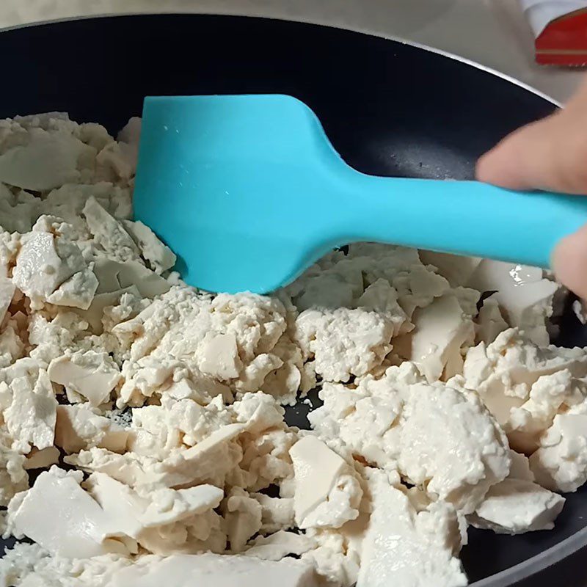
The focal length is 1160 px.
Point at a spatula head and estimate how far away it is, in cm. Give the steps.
Location: (235, 188)
Edges: (147, 98), (310, 263)
Size in pixels = sqrt((310 - 147)^2 + (263 - 98)^2) = 232 px
Real size ≈ 7.5 cm
Depth = focal length * real size / size in pixels = 1160 * 7.5 / 232 = 37.5 cm
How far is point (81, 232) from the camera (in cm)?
37.7
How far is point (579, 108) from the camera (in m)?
0.276
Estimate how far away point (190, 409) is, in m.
0.329
